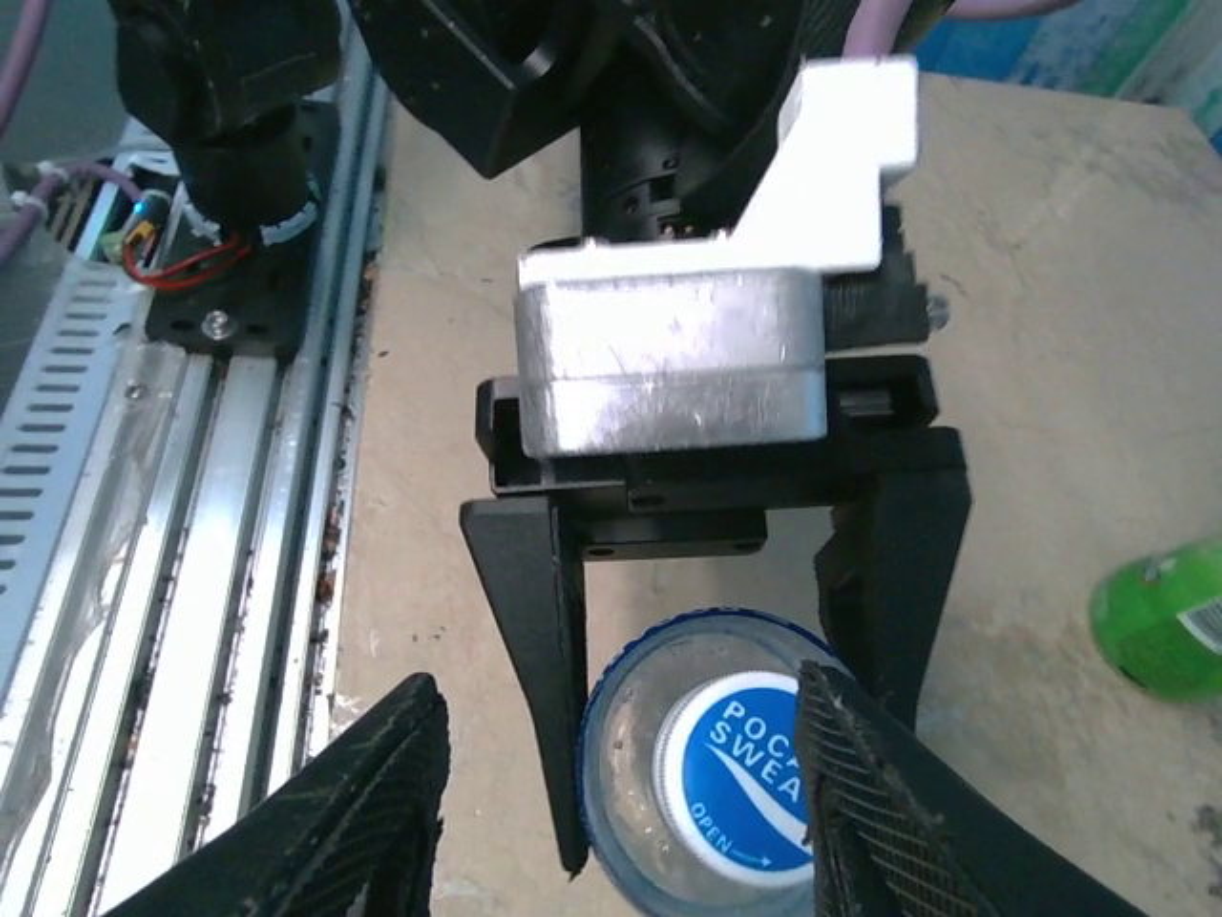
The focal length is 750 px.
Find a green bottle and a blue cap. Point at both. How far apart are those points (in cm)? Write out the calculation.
Green bottle: pixel (1156, 612), depth ≈ 33.8 cm
Blue cap: pixel (728, 774), depth ≈ 10.6 cm
Offset in the image plane ≈ 23.3 cm
Depth offset = 33.8 − 10.6 = 23.2 cm
Distance = √(offset in the image plane² + depth offset²) = √(23.3² + 23.2²) = 32.9 cm
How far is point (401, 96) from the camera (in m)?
0.21
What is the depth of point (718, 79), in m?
0.16
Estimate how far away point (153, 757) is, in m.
0.27
